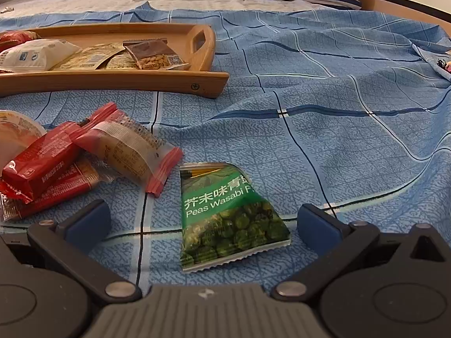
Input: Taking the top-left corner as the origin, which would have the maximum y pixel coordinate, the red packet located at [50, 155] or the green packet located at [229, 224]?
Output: The green packet
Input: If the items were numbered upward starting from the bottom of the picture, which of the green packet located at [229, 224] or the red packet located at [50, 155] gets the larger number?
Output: The red packet
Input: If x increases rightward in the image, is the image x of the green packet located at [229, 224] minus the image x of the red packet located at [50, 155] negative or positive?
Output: Positive
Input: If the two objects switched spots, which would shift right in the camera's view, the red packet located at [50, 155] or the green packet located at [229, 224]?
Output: The red packet
